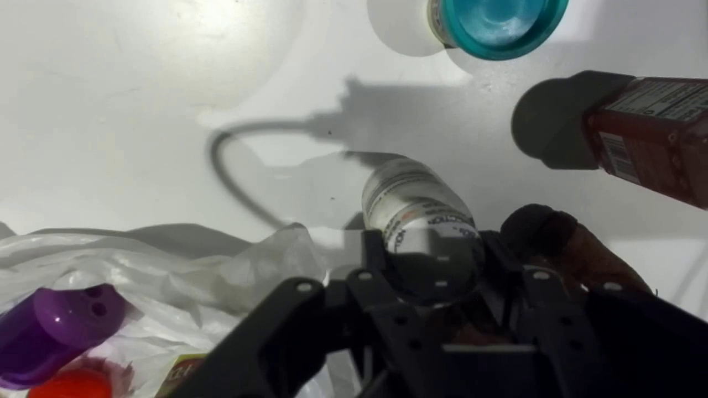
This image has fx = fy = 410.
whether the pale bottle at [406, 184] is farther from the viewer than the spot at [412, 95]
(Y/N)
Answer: N
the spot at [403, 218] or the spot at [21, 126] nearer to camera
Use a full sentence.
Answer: Comparing the spot at [403, 218] and the spot at [21, 126], the smaller distance from the camera belongs to the spot at [403, 218].
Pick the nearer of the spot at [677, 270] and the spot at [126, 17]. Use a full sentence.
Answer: Between the spot at [677, 270] and the spot at [126, 17], the one more in the foreground is the spot at [126, 17].
